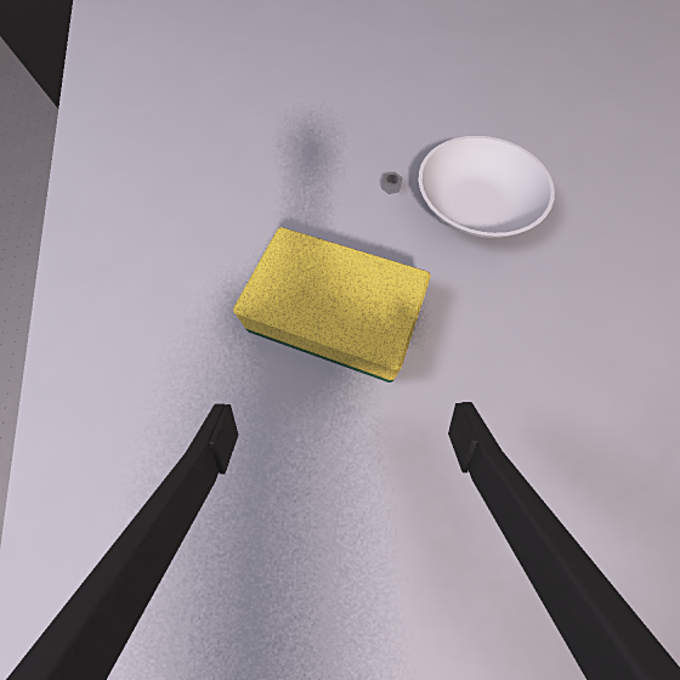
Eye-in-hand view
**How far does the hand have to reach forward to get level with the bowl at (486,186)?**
0.227 meters along the approach axis.

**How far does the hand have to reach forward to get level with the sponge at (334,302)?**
0.104 meters along the approach axis.

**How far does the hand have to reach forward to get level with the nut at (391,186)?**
0.221 meters along the approach axis.

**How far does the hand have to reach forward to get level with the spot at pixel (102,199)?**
0.225 meters along the approach axis.

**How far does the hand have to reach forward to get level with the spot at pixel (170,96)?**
0.338 meters along the approach axis.

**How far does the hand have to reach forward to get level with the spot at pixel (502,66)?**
0.373 meters along the approach axis.

